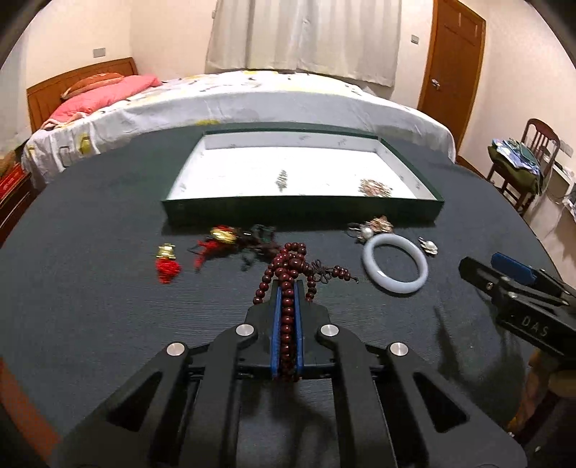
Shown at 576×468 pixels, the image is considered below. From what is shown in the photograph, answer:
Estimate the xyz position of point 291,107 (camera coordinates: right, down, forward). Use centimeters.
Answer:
(0.8, -35.1, 55.5)

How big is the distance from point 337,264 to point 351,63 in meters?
1.98

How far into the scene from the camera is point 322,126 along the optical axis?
549mm

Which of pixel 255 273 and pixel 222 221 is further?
pixel 222 221

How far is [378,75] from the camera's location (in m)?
1.50

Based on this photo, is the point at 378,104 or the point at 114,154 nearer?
the point at 114,154

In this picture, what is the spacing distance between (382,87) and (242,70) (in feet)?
4.21

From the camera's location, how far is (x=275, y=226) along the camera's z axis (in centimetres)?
22.3

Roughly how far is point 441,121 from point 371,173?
7.895ft

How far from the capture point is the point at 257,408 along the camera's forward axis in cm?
10.4

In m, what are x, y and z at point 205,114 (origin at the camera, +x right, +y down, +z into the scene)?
(-0.244, -0.348, 0.552)

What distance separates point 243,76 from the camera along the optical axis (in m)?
1.09

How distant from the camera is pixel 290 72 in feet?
5.00

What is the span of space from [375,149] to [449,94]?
2.34 meters

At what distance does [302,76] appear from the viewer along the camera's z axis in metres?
1.27

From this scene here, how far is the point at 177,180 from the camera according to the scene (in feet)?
0.76

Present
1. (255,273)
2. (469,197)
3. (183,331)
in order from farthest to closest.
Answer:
(469,197)
(255,273)
(183,331)
